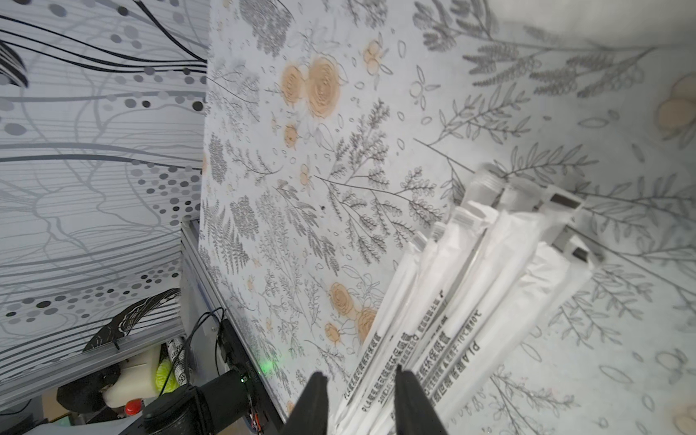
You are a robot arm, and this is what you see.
Prompt: does the camera sit more than 420 mm from the surface at <351, 132>
Answer yes or no.
Response: no

Prompt: am i right that the surface at <172, 39> is further from camera than the surface at <185, 169>
Answer yes or no.
Response: no

Prompt: The surface at <514, 334> and the surface at <172, 39>: distance, in mm? Digits only.
Response: 495

Prompt: distance camera the surface at <514, 334>
Measure in mm. Digits only.
Response: 133

Prompt: How far are the surface at <185, 169> and the surface at <351, 132> from each other, in mm? Digits only.
Response: 423

Prompt: From this vantage point, how far off is the surface at <145, 7>, in mm? Digits only.
Response: 361

